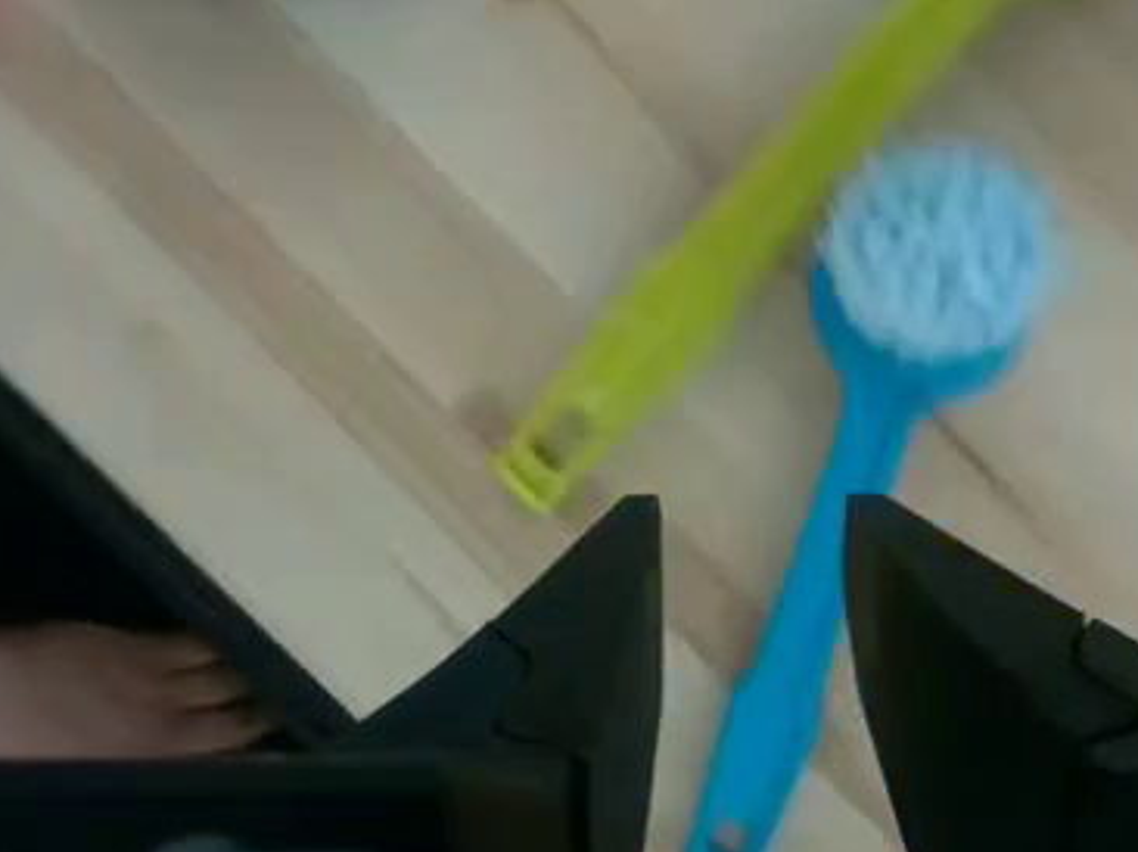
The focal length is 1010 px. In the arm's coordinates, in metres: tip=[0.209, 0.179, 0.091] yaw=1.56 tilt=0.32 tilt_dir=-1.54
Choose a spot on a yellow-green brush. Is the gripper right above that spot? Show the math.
Yellow-green brush: pixel (747, 197)
Spot straight below the gripper: (874, 353)
Error right in the picture ≈ -0.027 m
Error up in the picture ≈ 0.021 m
Picture right, in the arm's axes = (cos(yaw), sin(yaw)) = (cos(1.56), sin(1.56)) = (0.011, 1.000)
Picture up, in the arm's axes = (-sin(yaw), cos(yaw)) = (-1.000, 0.011)
Move = error right × picture right + error up × picture up = -0.027 × (0.011, 1.000) + 0.021 × (-1.000, 0.011) = (-0.021, -0.027) m
Target = tip + move = (0.209, 0.179) + (-0.021, -0.027) = (0.188, 0.152) m
Distance to move = √((-0.021)² + (-0.027)²) = 0.034 m
Lined up (within 0.02 m)? 0.034 ≥ 0.02, so no
